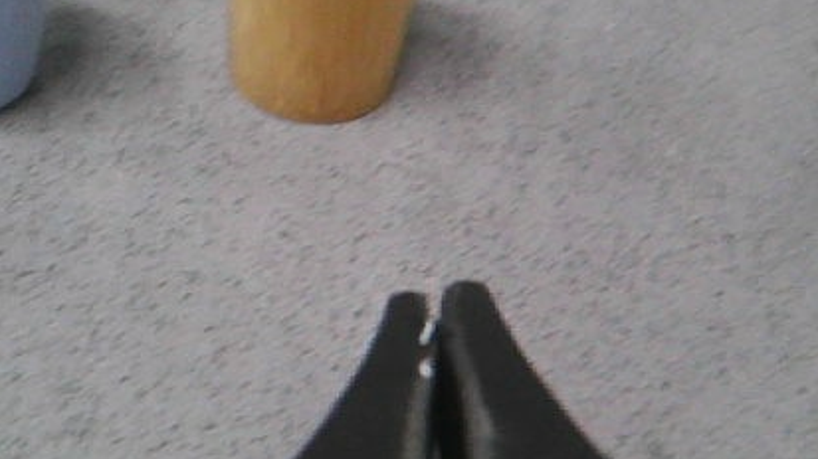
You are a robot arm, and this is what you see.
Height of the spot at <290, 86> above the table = 2.3cm
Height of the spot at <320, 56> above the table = 4.1cm
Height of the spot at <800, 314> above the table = 0.0cm
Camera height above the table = 30.2cm
